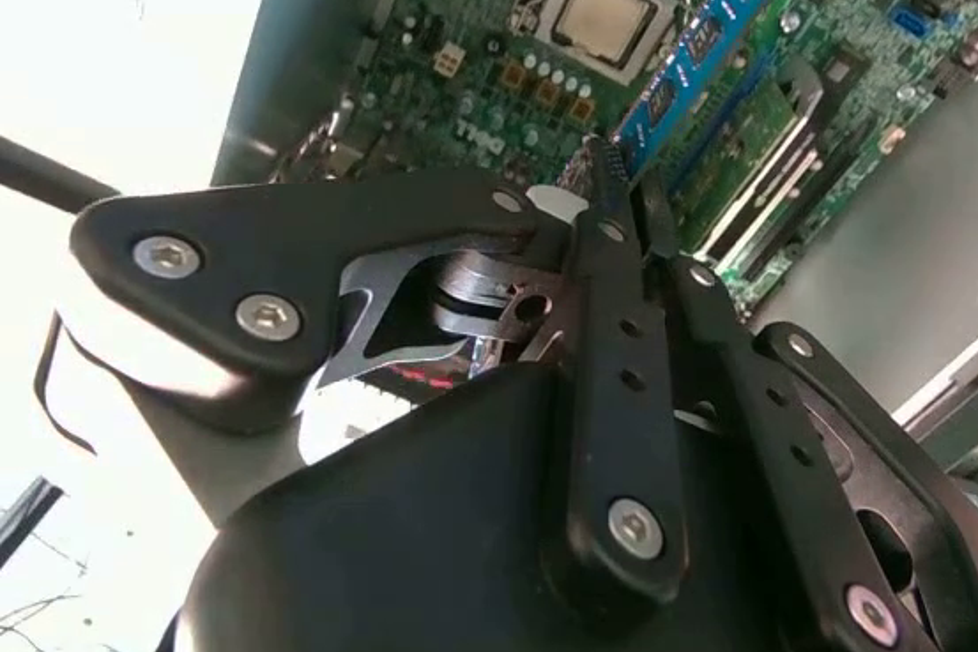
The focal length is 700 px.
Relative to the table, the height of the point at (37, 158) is 0.0 centimeters.
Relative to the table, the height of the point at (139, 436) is 13.6 centimeters.
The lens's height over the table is 18.0 centimeters.
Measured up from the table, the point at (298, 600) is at 15.1 centimeters.
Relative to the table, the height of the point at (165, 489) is 13.9 centimeters.
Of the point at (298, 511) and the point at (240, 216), the point at (298, 511) is higher.
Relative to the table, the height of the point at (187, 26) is 0.0 centimeters.
